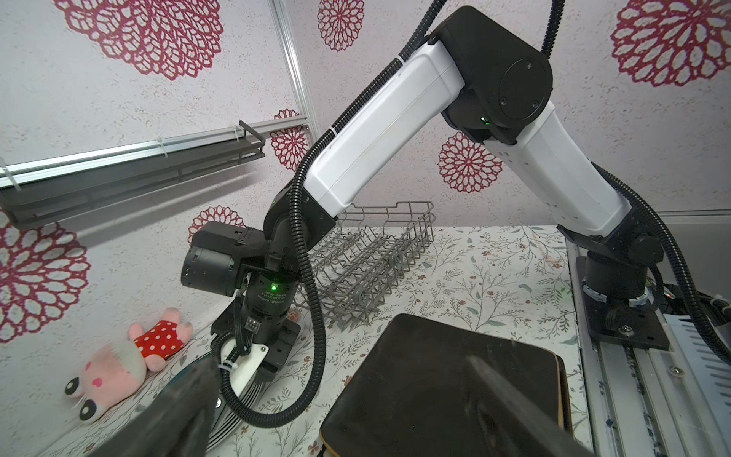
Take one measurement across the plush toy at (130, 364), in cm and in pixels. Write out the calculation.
Real size ≈ 9.4 cm
Edge pixels: (113, 342), (143, 381)
Apparent size = √((143 - 113)² + (381 - 342)²) = 49 px
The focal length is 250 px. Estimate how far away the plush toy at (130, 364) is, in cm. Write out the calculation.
Depth = focal length · real size / apparent size = 250 · 9.4 / 49 = 48.0 cm
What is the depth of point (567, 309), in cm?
40.5
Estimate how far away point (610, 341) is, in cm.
33.6
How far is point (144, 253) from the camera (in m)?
0.592
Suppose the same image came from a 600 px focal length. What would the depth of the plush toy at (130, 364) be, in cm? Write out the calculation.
Depth = focal length · real size / apparent size = 600 · 9.4 / 49 = 115.1 cm
